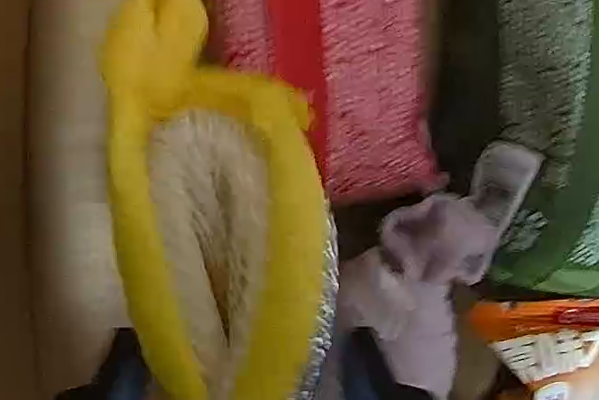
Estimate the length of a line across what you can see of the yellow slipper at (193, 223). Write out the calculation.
Real size: about 3.5 cm
Endpoints: (113, 238), (327, 200)
Size in pixels = sqrt((327 - 113)^2 + (238 - 200)^2) = 217 px
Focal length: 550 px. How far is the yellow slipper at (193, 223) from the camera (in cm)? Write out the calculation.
Distance = focal length * real size / size in pixels = 550 * 3.5 / 217 = 8.9 cm
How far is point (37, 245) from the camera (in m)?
0.160
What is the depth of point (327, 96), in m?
0.116
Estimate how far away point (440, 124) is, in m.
0.151
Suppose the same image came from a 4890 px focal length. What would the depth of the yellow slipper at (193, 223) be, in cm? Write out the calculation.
Distance = focal length * real size / size in pixels = 4890 * 3.5 / 217 = 78.9 cm
